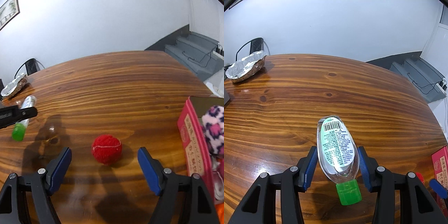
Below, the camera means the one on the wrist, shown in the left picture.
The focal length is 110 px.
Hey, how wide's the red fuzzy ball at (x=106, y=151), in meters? Around 0.040 m, I'd say.
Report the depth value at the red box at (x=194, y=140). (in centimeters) About 10.4 cm.
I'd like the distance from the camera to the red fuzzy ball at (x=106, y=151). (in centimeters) Roughly 12.8 cm.
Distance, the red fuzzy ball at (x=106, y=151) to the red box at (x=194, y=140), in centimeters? Just about 11.6 cm.
